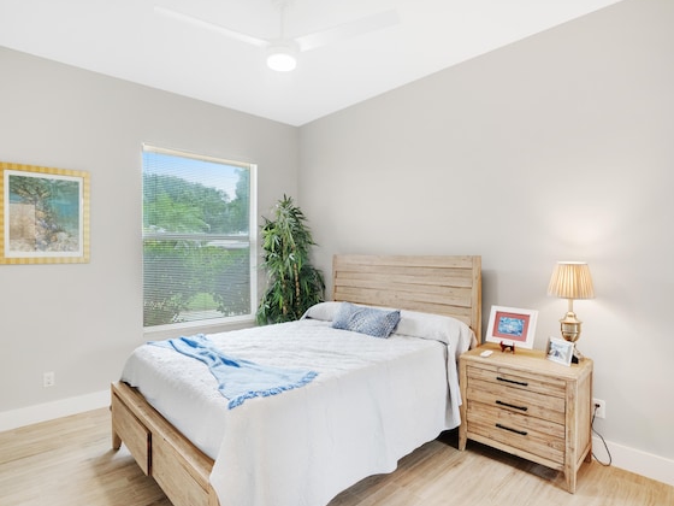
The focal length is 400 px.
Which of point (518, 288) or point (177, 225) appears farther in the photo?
point (177, 225)

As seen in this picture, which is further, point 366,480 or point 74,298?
point 74,298

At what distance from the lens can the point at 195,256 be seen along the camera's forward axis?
13.2 feet

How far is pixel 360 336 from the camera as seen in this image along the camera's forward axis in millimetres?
3016

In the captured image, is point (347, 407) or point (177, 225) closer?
point (347, 407)

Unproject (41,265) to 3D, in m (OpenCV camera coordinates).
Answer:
(-2.32, 0.10, 3.05)

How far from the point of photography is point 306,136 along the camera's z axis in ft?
15.5

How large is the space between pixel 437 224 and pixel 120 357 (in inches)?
119

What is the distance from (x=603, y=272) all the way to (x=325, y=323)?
6.99 feet

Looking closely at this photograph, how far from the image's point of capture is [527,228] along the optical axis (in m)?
2.90

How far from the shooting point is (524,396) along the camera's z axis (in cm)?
242

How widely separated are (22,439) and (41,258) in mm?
1315

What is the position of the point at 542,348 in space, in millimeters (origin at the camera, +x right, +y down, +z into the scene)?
(1442, 674, 2828)

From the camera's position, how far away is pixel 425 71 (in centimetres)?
339

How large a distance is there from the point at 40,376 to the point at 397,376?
279cm

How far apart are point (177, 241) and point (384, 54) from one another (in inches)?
100

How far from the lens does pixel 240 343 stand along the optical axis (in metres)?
2.81

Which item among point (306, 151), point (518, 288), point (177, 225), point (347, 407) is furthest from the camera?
point (306, 151)

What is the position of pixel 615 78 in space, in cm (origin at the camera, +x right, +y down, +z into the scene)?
(174, -109, 251)

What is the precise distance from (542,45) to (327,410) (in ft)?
9.20

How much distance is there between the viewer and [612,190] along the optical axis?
99.7 inches

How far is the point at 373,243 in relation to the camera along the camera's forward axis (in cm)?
395

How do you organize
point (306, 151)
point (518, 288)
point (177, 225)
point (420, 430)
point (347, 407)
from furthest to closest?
point (306, 151)
point (177, 225)
point (518, 288)
point (420, 430)
point (347, 407)
